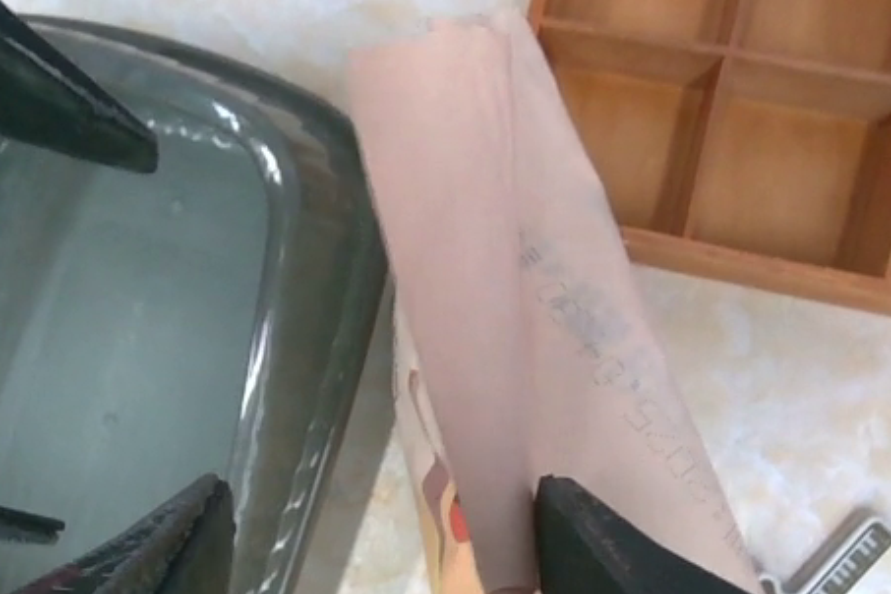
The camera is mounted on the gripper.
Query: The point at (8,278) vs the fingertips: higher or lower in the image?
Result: In the image, the point at (8,278) appears higher than the fingertips.
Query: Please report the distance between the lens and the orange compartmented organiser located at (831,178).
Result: I'd say 396 mm.
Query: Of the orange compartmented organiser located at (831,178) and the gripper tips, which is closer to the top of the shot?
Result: The orange compartmented organiser located at (831,178) is closer to the top edge than the gripper tips.
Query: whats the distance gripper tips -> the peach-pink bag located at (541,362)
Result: Roughly 37 mm.
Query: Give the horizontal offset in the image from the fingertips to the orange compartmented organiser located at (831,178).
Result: 201 mm to the right.
